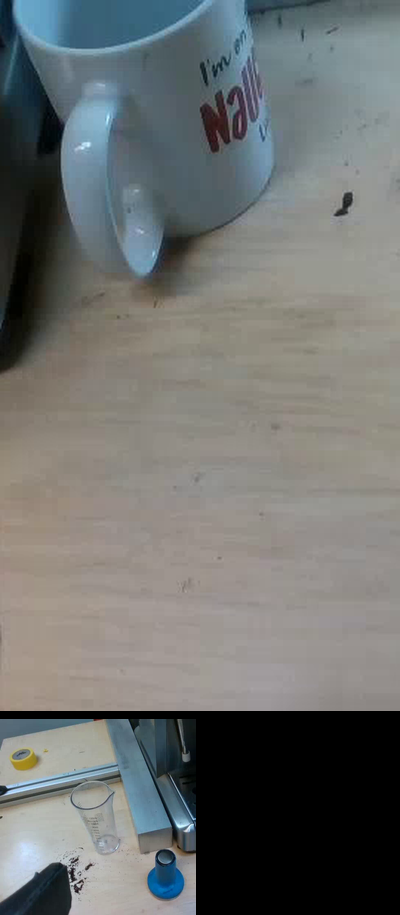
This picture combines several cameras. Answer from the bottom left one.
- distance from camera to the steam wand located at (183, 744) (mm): 379
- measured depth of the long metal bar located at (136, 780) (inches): 17
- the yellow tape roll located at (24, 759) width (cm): 5
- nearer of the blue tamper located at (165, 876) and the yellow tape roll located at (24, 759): blue tamper
